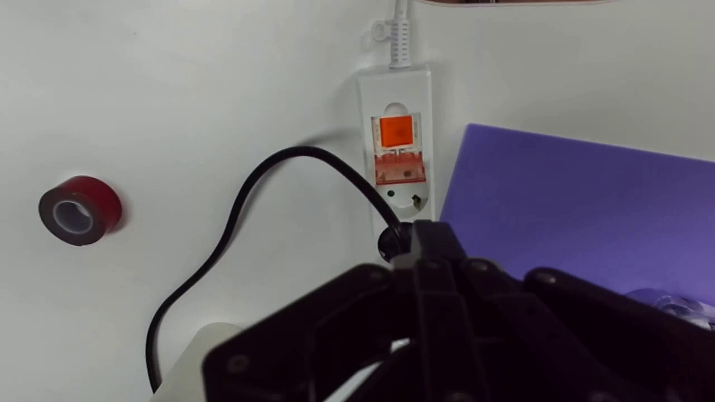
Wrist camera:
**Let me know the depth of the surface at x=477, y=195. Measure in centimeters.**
Around 34 cm.

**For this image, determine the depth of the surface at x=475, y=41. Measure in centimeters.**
Looks like 29 cm.

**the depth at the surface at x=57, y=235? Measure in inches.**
Roughly 13 in from the viewpoint.

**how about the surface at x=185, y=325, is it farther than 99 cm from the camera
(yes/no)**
No.

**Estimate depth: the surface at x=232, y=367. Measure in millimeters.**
The depth is 84 mm.

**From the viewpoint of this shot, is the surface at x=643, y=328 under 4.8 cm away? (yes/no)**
No.

